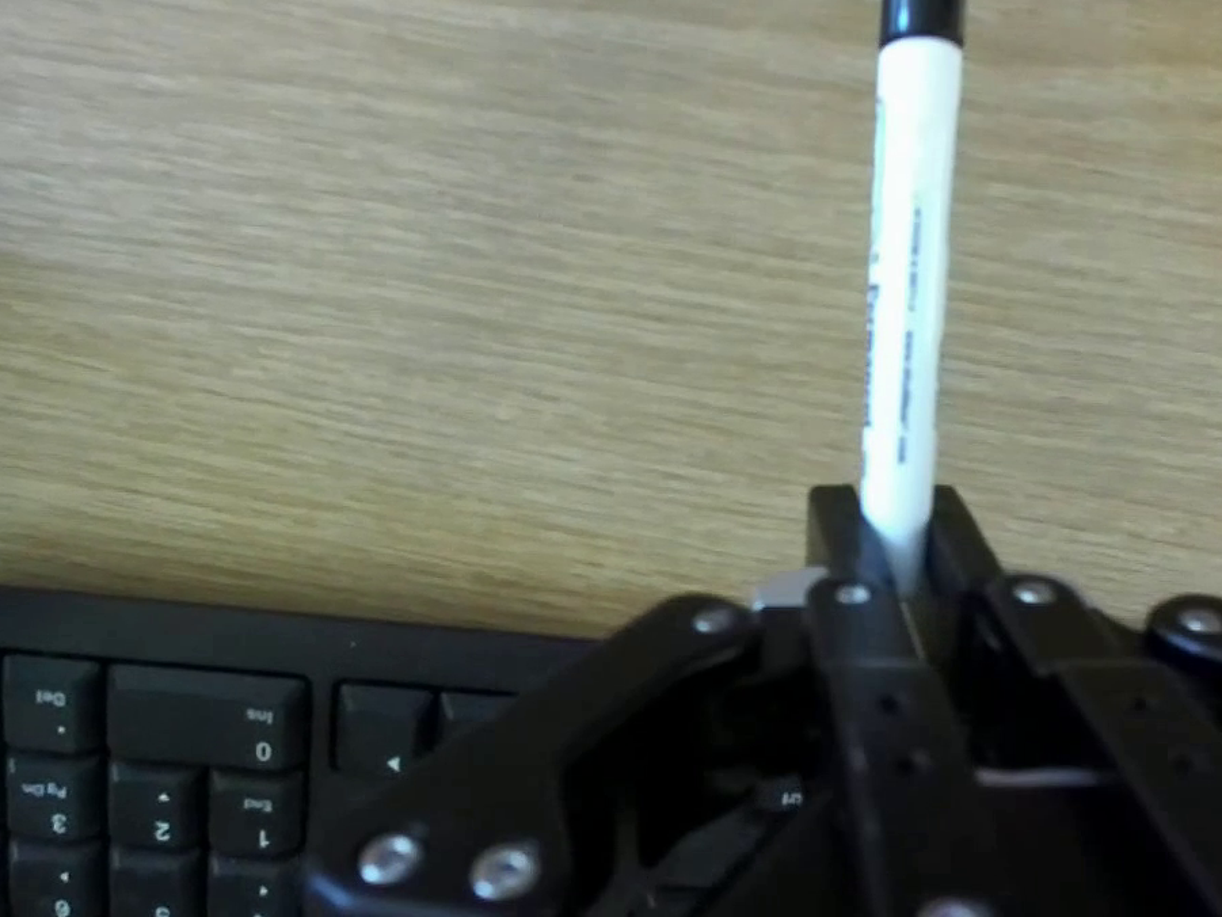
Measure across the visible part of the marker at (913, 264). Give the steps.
Actual size ≈ 1.1 cm
Edges: (869, 262), (947, 267)
Apparent size = sqrt((947 - 869)^2 + (267 - 262)^2) = 78 px
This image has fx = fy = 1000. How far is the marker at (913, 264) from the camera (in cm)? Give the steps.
Distance from the camera = focal length * actual size / apparent size = 1000 * 1.1 / 78 = 14.1 cm
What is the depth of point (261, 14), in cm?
16.9
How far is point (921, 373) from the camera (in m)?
0.143
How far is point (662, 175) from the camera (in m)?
0.180
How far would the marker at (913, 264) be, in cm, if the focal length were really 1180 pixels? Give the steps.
Distance from the camera = focal length * actual size / apparent size = 1180 * 1.1 / 78 = 16.6 cm
